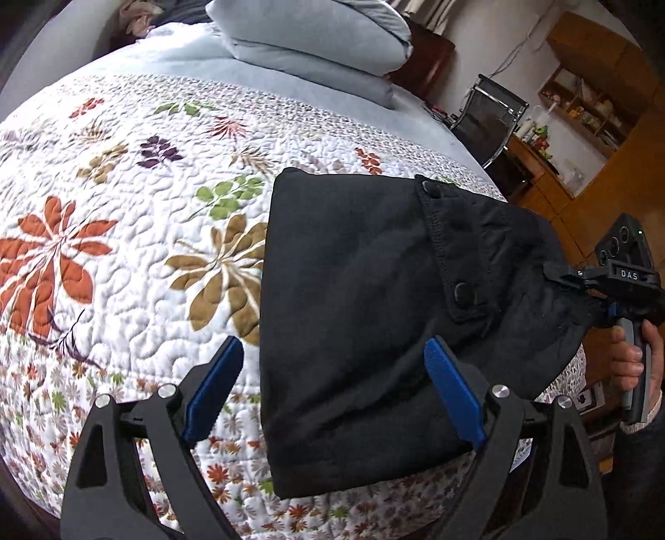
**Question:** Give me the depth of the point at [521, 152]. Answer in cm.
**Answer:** 158.4

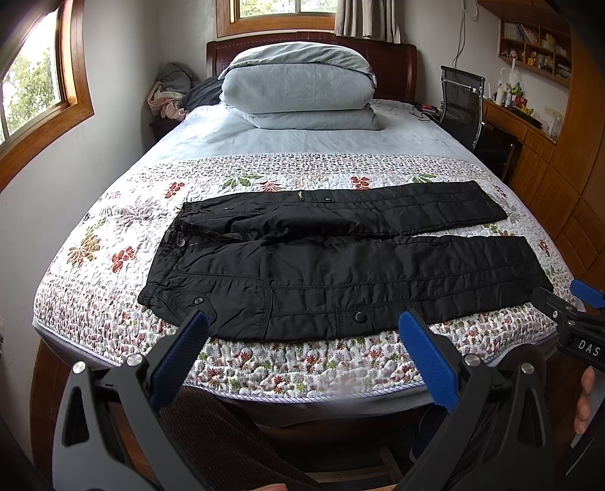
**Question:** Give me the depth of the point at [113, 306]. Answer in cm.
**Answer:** 31.4

